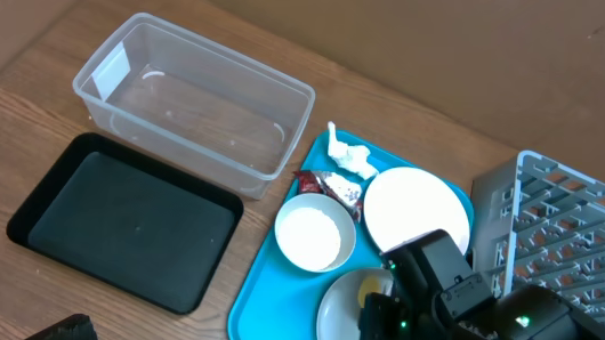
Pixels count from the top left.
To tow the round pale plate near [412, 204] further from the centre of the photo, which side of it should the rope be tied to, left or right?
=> right
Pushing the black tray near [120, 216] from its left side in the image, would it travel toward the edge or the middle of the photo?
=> the middle
